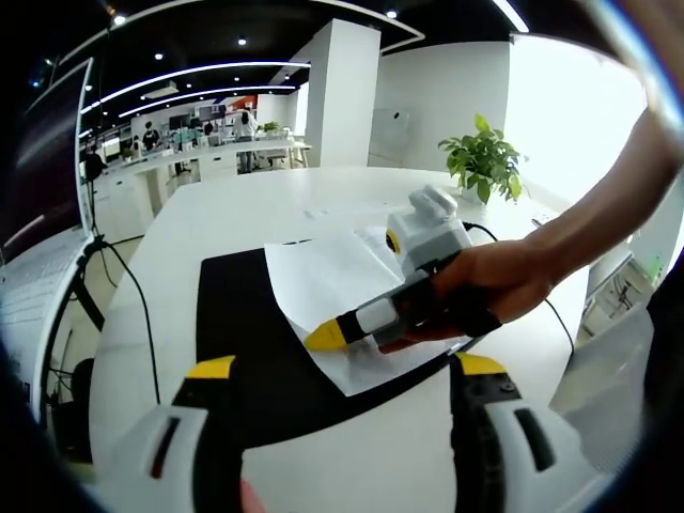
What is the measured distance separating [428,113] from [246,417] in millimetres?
3404

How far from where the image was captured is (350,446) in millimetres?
144

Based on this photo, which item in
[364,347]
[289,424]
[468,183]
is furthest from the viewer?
[468,183]

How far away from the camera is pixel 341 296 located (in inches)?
11.93

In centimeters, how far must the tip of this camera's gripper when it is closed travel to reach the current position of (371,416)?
10.8

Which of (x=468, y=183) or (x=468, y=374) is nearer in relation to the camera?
(x=468, y=374)

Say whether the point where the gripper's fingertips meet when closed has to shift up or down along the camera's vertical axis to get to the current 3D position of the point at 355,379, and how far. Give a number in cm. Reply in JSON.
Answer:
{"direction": "down", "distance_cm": 6.5}

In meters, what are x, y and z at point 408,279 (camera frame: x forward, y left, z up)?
(0.182, -0.053, -0.019)

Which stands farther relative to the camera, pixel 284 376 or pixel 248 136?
pixel 248 136

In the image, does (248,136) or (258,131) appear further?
(258,131)

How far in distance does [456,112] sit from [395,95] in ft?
3.843

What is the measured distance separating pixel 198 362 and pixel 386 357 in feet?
0.692

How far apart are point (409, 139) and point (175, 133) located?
5.040 metres

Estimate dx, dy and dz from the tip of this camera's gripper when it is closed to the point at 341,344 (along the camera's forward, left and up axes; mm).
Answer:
(77, 7, -21)

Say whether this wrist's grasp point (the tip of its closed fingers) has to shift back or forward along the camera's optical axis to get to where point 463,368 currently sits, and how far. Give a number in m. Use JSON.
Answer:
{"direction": "back", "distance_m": 0.033}

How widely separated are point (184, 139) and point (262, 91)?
300.5 cm

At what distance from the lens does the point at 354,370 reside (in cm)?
21.1

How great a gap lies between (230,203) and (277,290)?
42.1 centimetres

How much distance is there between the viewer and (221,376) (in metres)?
0.076

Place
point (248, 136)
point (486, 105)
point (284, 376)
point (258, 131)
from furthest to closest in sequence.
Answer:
point (258, 131) > point (248, 136) > point (486, 105) > point (284, 376)

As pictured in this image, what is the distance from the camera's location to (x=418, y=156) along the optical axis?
2.882 m

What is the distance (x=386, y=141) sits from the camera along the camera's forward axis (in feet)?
10.601

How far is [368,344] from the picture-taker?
0.239m

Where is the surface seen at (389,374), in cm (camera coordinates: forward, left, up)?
(20.8, -4.6, -12.2)

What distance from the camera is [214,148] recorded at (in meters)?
2.260

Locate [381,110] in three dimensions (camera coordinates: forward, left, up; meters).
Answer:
(3.087, -0.582, 2.374)

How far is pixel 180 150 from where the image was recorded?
12.568ft
